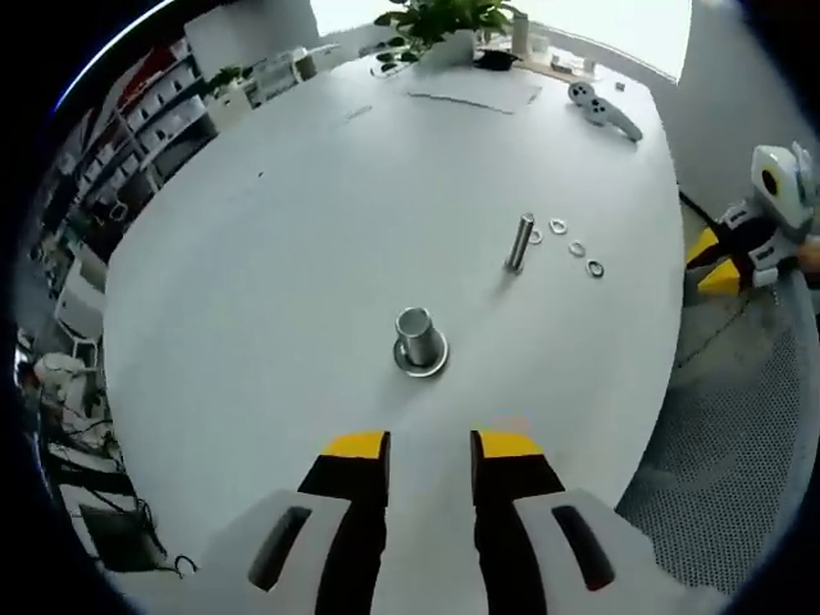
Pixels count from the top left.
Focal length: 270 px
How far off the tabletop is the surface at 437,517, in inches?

0.0 inches

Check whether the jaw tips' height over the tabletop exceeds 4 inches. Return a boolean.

false

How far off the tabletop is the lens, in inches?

7.6 inches

